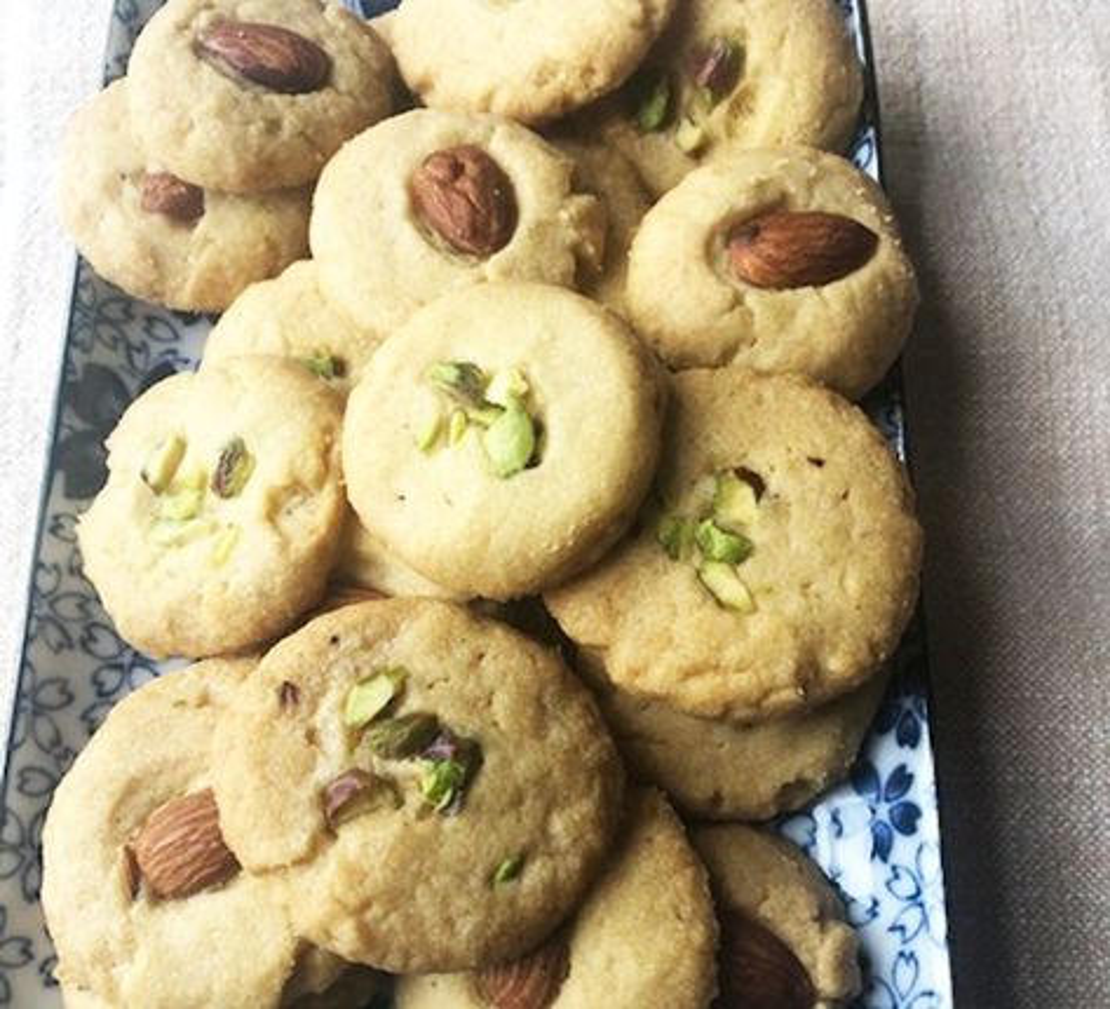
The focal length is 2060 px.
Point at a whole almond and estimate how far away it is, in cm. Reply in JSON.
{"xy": [799, 249], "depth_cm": 31.4}
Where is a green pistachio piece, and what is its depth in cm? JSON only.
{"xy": [510, 439], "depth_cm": 29.0}
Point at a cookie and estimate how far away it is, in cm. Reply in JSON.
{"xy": [418, 782], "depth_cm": 27.8}
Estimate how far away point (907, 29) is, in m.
0.414
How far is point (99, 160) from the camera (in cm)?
35.2
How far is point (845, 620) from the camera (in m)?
0.291
